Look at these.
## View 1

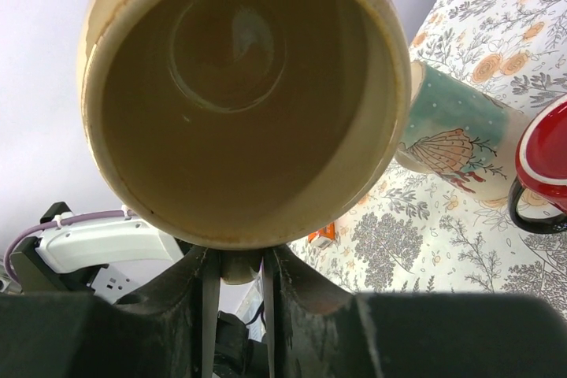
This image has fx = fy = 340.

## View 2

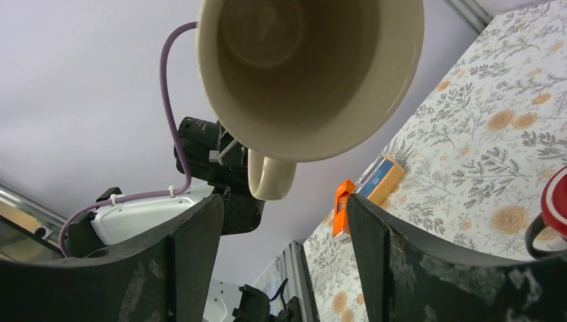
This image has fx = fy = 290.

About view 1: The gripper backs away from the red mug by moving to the left.
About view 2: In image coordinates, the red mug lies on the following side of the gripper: right.
